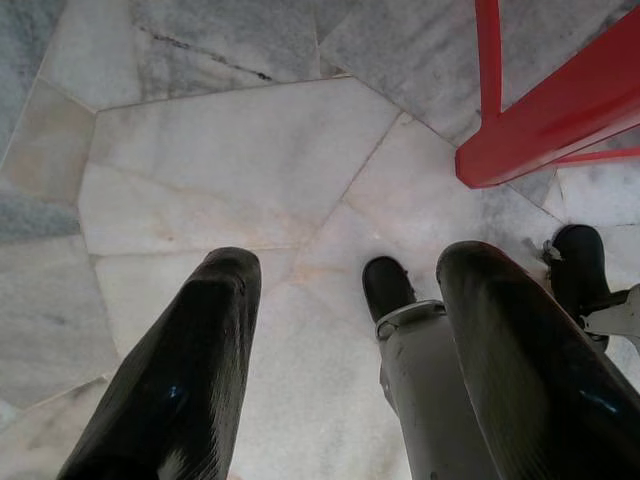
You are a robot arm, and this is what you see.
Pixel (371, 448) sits 25.7 in from the camera.
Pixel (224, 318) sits 2.8 in from the camera.
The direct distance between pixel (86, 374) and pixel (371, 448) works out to 19.2 in.
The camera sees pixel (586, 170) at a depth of 24.2 in.
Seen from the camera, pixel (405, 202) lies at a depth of 25.0 in.
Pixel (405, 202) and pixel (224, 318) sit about 23.1 in from each other.
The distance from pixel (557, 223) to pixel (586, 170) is 3.6 in.
